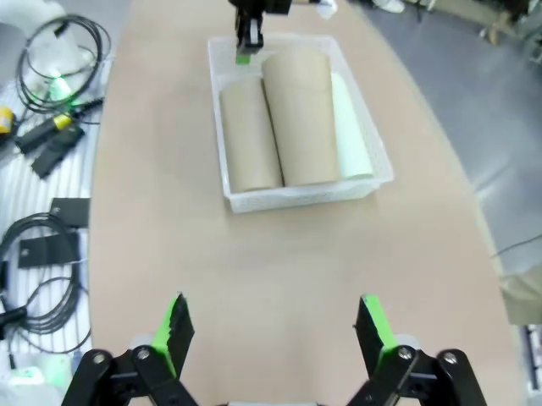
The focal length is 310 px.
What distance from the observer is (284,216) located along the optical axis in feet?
1.335

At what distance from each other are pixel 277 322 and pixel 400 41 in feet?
8.200

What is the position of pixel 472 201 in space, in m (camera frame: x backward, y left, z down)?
(-1.501, -1.142, -0.066)

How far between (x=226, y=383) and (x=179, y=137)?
13.68 inches

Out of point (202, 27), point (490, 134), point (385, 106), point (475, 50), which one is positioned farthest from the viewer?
point (475, 50)

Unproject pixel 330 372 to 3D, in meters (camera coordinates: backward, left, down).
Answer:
(-0.328, -0.070, 0.189)

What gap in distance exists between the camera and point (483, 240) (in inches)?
16.70

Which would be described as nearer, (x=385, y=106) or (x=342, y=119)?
(x=342, y=119)

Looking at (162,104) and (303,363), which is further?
(162,104)

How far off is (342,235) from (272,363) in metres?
0.188

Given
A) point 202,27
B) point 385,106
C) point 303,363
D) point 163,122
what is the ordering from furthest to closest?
point 202,27
point 385,106
point 163,122
point 303,363

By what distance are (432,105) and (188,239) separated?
6.483ft

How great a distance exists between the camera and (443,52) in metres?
2.105

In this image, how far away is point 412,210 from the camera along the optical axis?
432 millimetres

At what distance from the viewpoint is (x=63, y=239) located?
1.576 ft

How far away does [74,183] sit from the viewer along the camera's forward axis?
0.546 metres

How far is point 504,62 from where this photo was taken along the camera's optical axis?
7.619 feet

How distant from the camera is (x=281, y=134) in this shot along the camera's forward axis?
0.340 meters

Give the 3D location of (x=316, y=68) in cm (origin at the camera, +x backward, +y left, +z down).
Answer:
(-31.7, -5.0, -16.2)

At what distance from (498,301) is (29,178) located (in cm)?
95.0

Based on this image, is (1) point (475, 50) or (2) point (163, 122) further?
(1) point (475, 50)

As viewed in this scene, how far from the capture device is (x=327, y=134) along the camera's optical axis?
1.082 feet

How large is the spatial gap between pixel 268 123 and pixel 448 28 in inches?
126.44
